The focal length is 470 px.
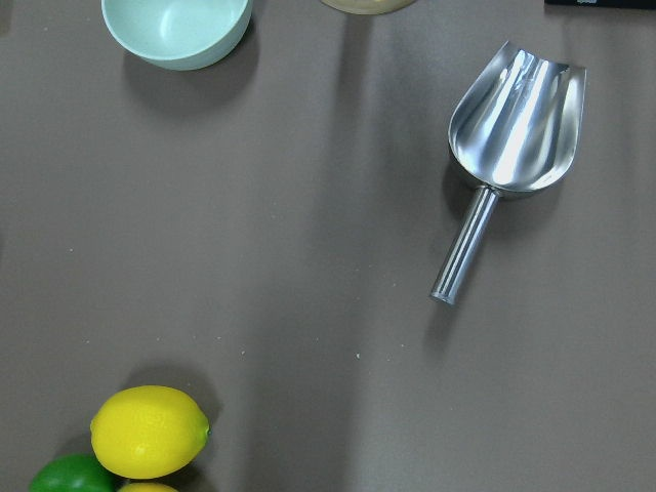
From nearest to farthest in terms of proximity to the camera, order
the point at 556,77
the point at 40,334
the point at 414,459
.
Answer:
the point at 414,459 < the point at 556,77 < the point at 40,334

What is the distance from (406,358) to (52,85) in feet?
1.412

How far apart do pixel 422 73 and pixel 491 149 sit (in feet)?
0.332

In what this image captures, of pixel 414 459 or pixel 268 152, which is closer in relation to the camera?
pixel 414 459

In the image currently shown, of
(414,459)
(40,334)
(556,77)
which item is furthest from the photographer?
(40,334)

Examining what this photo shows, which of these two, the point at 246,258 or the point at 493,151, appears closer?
the point at 493,151

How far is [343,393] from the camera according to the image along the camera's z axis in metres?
0.391

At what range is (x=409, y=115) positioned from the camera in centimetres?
42.4

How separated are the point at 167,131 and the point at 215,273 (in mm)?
145

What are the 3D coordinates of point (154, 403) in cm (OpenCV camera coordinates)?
(-13.2, 12.0, 35.7)

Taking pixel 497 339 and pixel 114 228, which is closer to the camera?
pixel 497 339

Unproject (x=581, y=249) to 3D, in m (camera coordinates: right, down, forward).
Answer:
(0.207, 0.004, 0.388)

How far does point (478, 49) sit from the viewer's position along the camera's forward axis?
427 millimetres

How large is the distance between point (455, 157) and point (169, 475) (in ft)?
1.146

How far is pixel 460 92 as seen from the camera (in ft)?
1.385

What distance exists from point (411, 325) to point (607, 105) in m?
0.253

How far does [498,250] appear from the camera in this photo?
39.6 centimetres

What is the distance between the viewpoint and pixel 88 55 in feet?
1.549

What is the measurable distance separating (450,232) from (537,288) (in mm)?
83

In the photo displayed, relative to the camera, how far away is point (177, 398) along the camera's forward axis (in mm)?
368

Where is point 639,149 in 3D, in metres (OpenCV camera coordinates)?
(0.260, -0.080, 0.396)

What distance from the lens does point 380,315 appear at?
39.8 cm

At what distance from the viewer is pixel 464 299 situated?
1.287 ft
